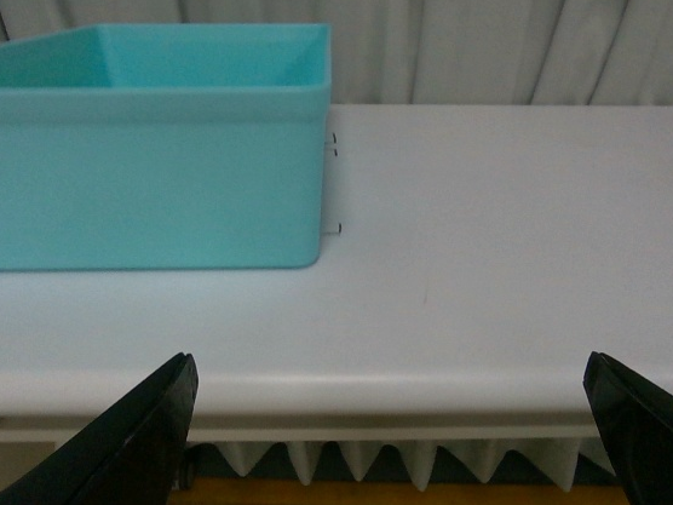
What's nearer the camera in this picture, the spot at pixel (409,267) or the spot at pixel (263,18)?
The spot at pixel (409,267)
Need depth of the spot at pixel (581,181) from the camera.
479 mm
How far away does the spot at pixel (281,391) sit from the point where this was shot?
250 mm
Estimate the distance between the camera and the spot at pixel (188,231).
302 mm
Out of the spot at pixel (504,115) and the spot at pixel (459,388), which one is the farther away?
The spot at pixel (504,115)
